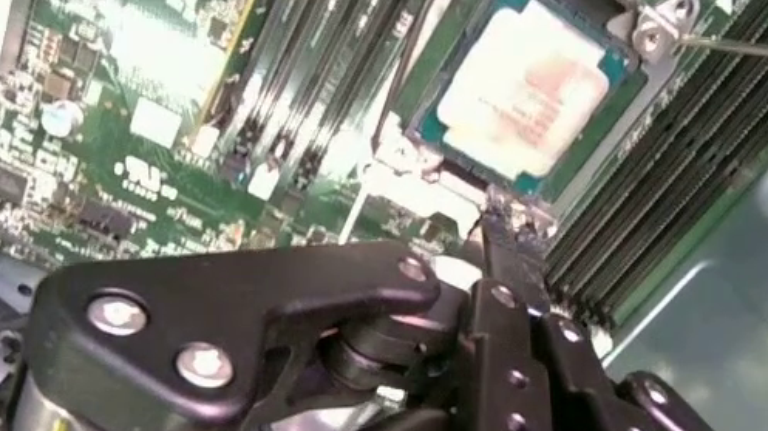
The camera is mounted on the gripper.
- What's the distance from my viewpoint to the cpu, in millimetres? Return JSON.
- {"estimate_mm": 186}
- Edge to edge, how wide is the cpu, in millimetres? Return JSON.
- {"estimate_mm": 43}
